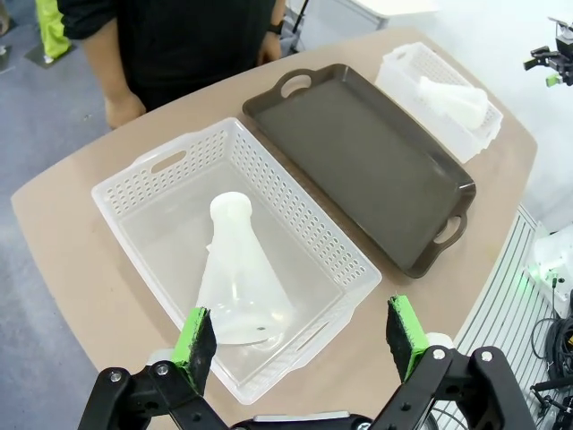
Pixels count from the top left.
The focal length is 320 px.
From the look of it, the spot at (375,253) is 0.46 m from the camera.
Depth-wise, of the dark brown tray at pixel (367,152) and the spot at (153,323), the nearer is the spot at (153,323).
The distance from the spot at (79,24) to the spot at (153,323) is 0.50 m.
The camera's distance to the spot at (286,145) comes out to 0.51 m.
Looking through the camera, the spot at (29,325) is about 0.95 m away.
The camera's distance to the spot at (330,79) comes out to 0.63 m.
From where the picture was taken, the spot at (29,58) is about 1.61 m away.
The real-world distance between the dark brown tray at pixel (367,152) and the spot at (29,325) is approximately 1.34 m.
